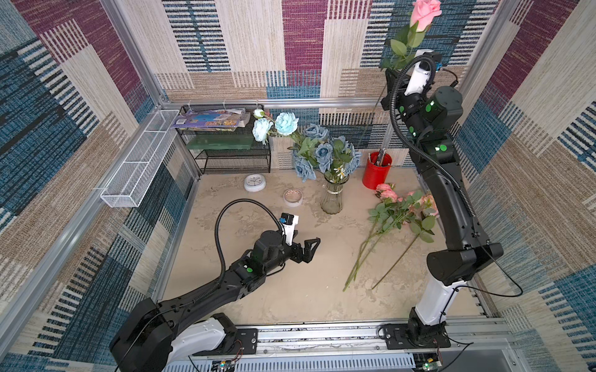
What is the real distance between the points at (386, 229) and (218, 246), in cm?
65.6
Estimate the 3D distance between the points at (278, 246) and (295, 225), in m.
0.116
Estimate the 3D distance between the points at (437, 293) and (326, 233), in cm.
50.0
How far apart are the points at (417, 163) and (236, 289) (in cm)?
50.5
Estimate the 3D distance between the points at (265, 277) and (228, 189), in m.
0.651
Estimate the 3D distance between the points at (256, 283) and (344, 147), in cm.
50.8
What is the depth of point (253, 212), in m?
1.067
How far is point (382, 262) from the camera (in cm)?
91.3
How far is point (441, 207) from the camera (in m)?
0.511
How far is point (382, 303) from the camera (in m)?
0.822
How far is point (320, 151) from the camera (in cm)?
82.3
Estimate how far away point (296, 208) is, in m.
1.093
